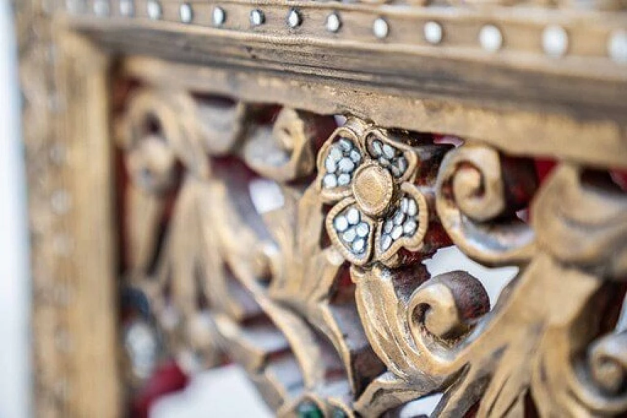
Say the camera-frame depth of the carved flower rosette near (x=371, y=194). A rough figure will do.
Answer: 43 cm
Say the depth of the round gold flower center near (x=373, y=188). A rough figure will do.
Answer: 42 cm
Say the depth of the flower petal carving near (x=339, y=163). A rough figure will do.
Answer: 44 cm
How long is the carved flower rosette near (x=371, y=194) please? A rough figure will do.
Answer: 5 cm
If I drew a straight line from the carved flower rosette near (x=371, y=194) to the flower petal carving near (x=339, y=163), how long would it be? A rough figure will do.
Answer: 2 cm
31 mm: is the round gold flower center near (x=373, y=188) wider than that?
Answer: No
